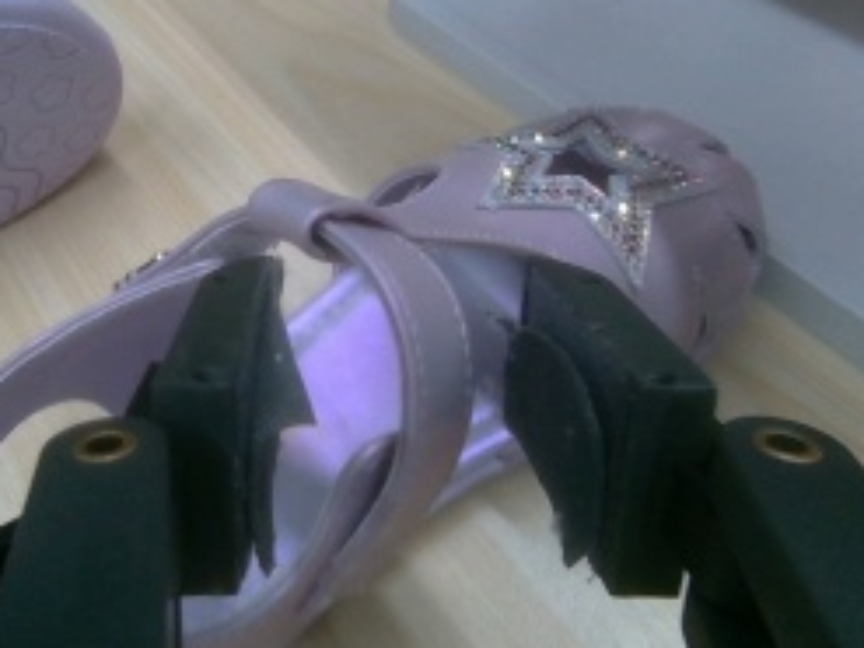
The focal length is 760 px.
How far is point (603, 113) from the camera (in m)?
0.164
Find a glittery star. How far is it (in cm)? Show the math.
Position in the image: (571, 169)
Edge pixels: (499, 140), (649, 215)
Size in pixels = sqrt((649 - 499)^2 + (215 - 140)^2) = 168 px
Real size ≈ 3.1 cm
Distance from the camera = focal length * real size / size in pixels = 760 * 3.1 / 168 = 14.0 cm
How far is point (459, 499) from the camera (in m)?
0.156
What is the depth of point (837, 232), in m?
0.182
